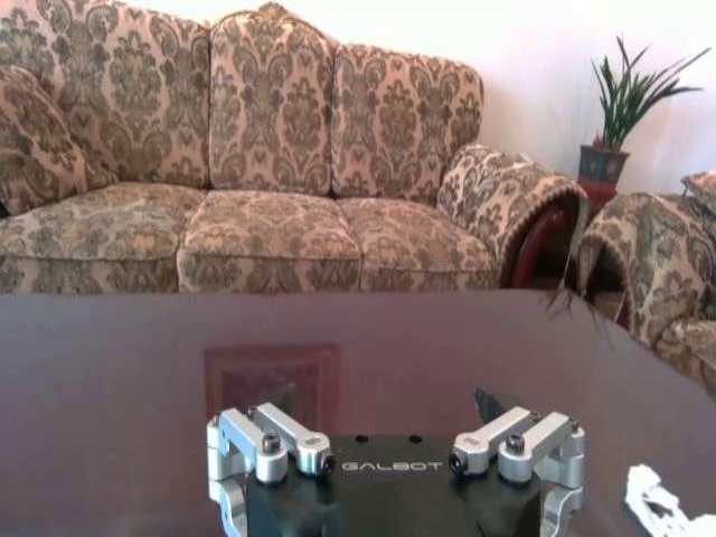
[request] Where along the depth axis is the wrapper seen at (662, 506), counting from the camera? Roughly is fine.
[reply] 17 inches
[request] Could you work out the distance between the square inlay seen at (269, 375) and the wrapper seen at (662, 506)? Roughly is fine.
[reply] 21 inches
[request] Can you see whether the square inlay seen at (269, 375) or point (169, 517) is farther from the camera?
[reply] the square inlay seen at (269, 375)
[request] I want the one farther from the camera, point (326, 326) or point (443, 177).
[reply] point (443, 177)
